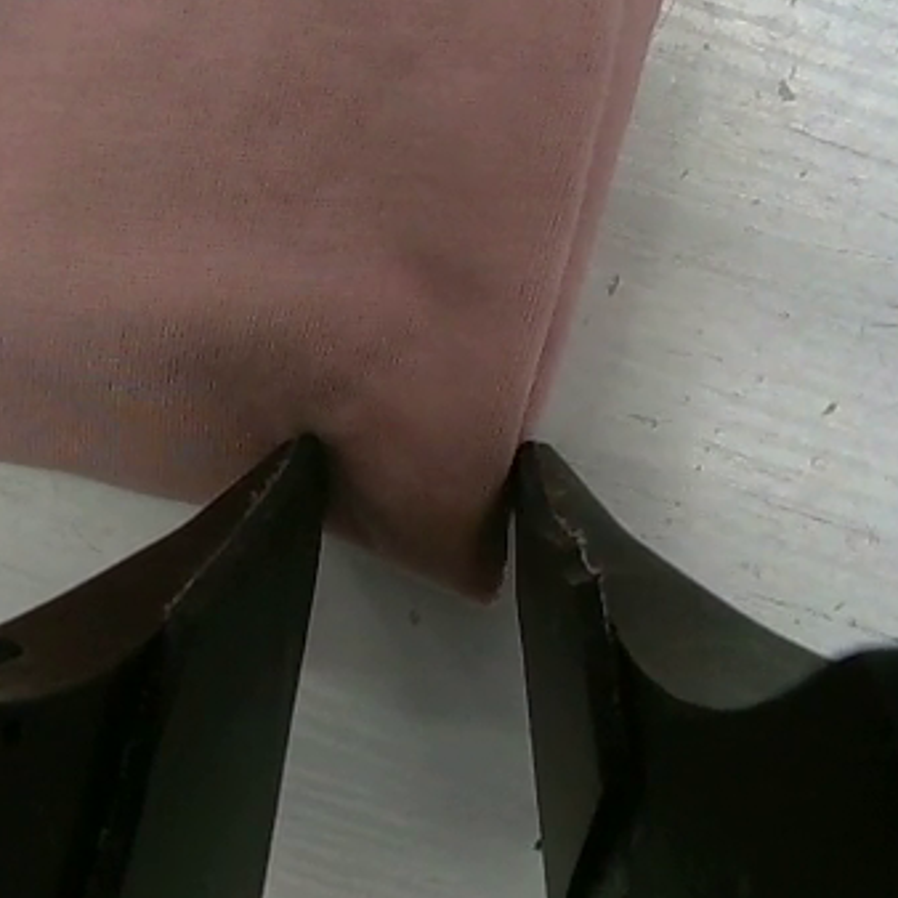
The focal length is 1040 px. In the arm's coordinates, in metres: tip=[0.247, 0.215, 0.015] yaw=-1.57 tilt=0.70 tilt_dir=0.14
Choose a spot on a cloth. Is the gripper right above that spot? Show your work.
Cloth: at (126, 83)
Where the gripper would land: (416, 469)
Error right in the image ≈ -0.037 m
Error up in the image ≈ 0.053 m
Image right, in the arm's axes = (cos(yaw), sin(yaw)) = (cos(-1.57), sin(-1.57)) = (0.001, -1.000)
Image up, in the arm's axes = (-sin(yaw), cos(yaw)) = (1.000, 0.001)
Move = error right · image right + error up · image up = -0.037 · (0.001, -1.000) + 0.053 · (1.000, 0.001) = (0.053, 0.037) m
Goal = tip + move = (0.247, 0.215) + (0.053, 0.037) = (0.300, 0.252) m
Distance to move = √(0.053² + 0.037²) = 0.065 m
Lined up (within 0.02 m)? 0.065 ≥ 0.02, so no
